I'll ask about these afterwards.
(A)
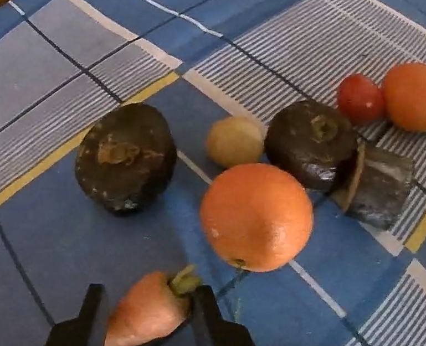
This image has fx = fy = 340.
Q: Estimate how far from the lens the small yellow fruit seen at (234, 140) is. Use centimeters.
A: 14.2 centimetres
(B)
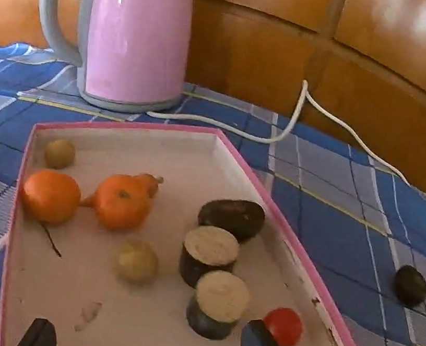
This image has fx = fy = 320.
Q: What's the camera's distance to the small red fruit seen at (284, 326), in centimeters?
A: 16.3 centimetres
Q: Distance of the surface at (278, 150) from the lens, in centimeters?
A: 41.3 centimetres
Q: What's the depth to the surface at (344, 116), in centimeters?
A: 52.4 centimetres
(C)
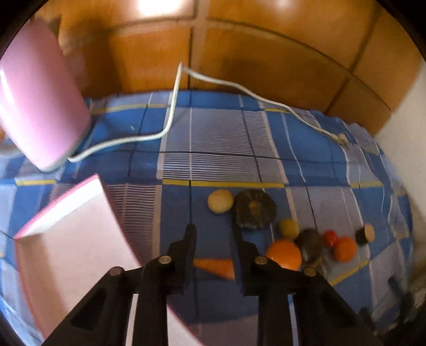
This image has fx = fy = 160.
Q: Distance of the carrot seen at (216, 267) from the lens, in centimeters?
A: 14.0 centimetres
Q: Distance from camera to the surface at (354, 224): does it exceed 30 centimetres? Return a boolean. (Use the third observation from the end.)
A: false
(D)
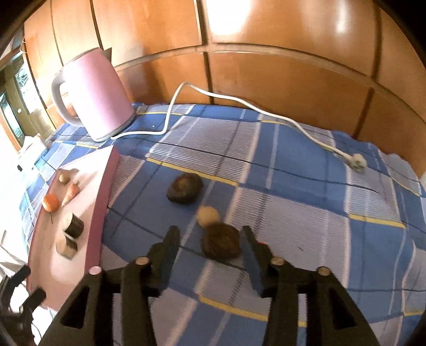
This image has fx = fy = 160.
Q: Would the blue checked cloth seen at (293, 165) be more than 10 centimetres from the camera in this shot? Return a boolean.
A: true
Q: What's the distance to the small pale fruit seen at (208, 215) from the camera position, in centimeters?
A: 17.9 centimetres
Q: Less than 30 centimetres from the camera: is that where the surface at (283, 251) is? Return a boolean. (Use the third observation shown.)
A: true
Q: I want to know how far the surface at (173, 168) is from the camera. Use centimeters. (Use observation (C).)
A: 19.7 centimetres
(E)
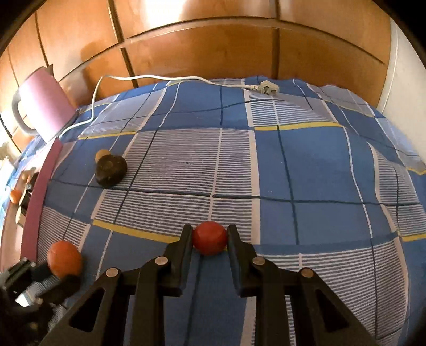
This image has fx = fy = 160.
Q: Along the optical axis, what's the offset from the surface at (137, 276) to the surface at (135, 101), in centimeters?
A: 23.8 centimetres
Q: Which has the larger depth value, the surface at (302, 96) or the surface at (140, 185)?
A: the surface at (302, 96)
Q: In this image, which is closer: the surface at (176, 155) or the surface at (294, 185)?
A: the surface at (294, 185)
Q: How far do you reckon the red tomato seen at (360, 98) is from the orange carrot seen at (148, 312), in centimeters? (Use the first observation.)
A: 13.5 centimetres
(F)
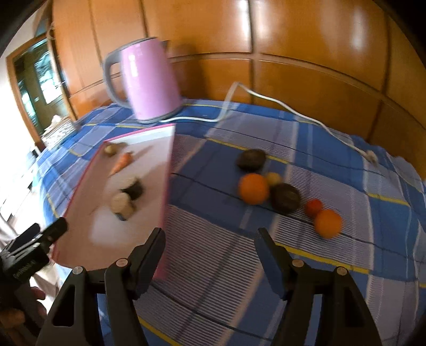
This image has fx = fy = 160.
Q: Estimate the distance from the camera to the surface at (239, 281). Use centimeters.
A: 14.9 centimetres
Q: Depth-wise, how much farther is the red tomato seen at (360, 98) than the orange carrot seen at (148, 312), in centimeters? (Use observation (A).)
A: 4.3 centimetres
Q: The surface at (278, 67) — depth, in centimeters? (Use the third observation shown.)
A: 25.8 centimetres
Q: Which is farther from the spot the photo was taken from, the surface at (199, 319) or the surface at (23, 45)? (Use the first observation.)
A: the surface at (23, 45)
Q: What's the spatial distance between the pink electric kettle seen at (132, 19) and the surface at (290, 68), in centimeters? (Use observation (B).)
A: 28.0 centimetres
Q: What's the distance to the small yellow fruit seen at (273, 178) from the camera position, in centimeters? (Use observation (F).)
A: 21.7 centimetres
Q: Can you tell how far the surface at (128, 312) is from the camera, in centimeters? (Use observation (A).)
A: 11.2 centimetres
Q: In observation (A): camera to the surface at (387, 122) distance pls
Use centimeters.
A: 17.0 centimetres
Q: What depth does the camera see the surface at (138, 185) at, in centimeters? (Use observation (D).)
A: 23.8 centimetres
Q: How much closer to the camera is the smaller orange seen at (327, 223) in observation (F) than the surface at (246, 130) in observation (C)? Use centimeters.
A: 10.1 centimetres
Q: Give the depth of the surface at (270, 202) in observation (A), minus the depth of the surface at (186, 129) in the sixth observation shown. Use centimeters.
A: -24.1 centimetres
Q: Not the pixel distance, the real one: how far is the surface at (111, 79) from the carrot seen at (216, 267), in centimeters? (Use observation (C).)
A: 38.4 centimetres
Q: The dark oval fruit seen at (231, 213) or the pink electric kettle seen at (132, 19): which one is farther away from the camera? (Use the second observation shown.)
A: the pink electric kettle
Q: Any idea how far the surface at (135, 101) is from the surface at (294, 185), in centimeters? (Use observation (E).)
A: 35.3 centimetres
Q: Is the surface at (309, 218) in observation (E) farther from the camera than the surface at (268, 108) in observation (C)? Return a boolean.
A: false
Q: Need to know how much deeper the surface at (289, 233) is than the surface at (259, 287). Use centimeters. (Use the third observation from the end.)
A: 11.1 centimetres
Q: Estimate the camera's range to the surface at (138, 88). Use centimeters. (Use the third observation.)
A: 27.8 centimetres
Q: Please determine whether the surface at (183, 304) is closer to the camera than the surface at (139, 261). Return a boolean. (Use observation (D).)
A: false
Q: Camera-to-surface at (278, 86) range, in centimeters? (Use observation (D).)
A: 28.4 centimetres
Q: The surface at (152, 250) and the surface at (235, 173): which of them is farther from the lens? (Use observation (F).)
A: the surface at (235, 173)
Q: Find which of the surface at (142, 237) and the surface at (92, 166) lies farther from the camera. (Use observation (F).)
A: the surface at (92, 166)
